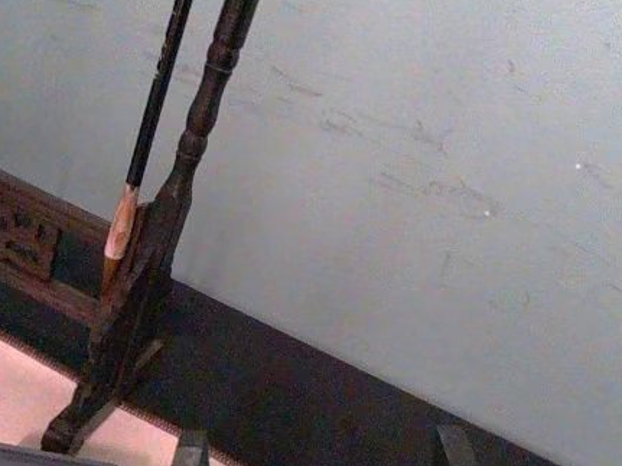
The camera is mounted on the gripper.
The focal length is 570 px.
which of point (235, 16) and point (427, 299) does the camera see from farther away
point (427, 299)
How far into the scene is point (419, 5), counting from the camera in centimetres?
37.7
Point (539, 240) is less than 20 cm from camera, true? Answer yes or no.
No
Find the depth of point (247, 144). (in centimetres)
43.2
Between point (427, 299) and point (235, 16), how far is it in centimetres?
26.7
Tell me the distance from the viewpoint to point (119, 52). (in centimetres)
43.5
